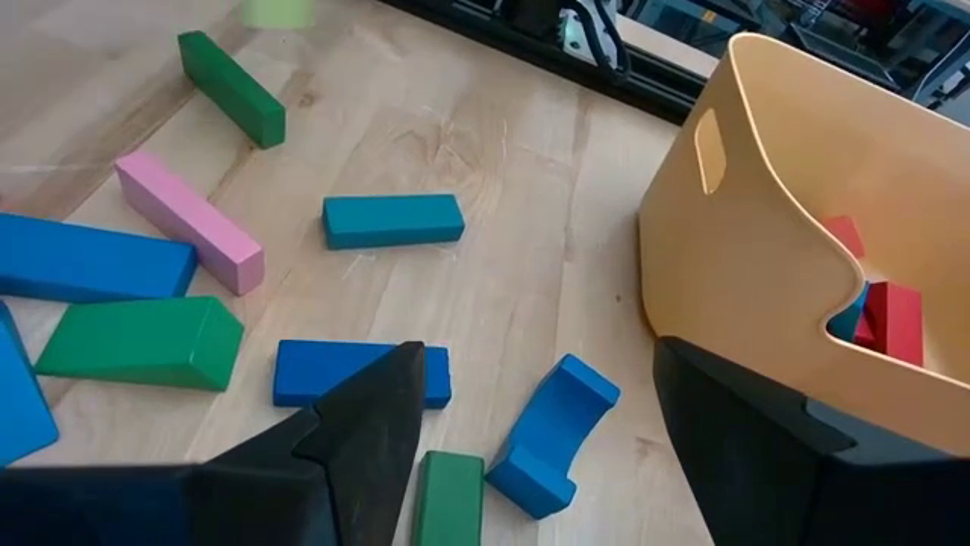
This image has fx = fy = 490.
Q: what correction lines the end effector up with the green bar near (237, 93)? horizontal and vertical
A: 0.144 m to the left, 0.054 m up.
Q: left or right of the jaws: the blue arch block near (578, 395)
A: Right.
Q: How far is the green bar near (237, 93) from where the picture was taken?
A: 0.258 m.
Q: In the picture from the camera on the wrist, what's the up/down difference between the blue arch block near (578, 395) and the gripper's direction line?
A: 0.071 m down.
